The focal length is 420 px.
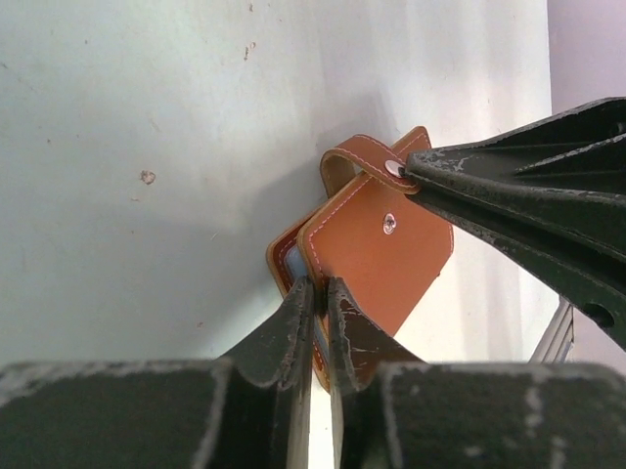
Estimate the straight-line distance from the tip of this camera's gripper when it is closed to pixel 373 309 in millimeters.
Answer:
32

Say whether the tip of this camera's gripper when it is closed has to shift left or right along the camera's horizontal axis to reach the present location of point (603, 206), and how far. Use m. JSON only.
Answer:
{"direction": "right", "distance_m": 0.076}

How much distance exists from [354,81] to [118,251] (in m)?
0.127

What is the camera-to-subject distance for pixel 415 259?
19.3cm

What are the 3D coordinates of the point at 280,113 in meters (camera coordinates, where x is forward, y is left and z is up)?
(0.154, 0.012, 0.044)

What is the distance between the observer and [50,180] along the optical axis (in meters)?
0.099

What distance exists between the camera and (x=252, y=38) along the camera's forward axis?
144 mm

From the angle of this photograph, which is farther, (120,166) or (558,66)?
(558,66)

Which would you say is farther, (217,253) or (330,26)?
(330,26)

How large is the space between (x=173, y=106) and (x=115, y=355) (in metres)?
0.070

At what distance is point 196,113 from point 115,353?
7.1 cm

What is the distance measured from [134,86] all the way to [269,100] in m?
0.049

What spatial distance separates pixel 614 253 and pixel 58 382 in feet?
0.427

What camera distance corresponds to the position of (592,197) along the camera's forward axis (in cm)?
11.4

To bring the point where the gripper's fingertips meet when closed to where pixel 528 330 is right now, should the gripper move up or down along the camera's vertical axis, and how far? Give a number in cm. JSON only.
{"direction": "down", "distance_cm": 8.0}

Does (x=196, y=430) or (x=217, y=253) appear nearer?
(x=196, y=430)

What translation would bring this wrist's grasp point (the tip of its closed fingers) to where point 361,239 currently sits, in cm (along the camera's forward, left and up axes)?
(1.1, -1.6, 1.6)

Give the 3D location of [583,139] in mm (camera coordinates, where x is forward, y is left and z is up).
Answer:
(150, -99, 35)

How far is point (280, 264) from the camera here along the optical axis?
0.149 metres

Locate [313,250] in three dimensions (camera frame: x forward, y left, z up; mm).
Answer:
(140, 0, -5)

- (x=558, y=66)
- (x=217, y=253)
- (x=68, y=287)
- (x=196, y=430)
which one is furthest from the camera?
(x=558, y=66)

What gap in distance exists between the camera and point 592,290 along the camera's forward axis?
12.3 centimetres

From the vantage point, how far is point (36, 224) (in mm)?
97

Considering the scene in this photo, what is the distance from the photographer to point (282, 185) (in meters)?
0.155

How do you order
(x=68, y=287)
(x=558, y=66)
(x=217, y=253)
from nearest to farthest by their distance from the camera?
(x=68, y=287), (x=217, y=253), (x=558, y=66)

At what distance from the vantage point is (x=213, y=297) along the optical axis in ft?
0.437

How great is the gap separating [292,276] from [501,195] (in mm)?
74
